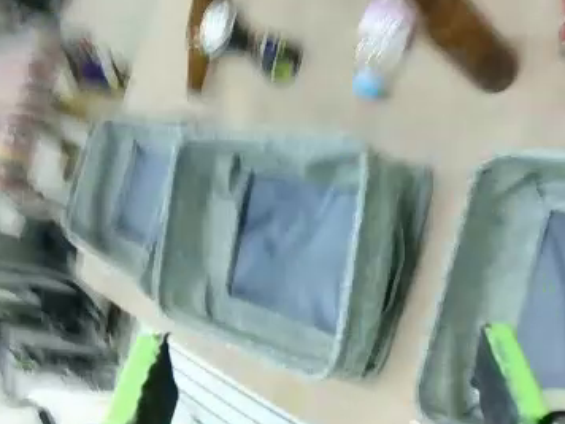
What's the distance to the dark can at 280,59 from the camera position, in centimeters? 70.7 cm.
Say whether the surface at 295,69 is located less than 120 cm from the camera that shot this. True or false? True.
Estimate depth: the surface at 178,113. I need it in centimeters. 91.0 cm.
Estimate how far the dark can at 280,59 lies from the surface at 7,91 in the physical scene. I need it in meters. 1.771 m.
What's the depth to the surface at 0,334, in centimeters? 221.5 cm.
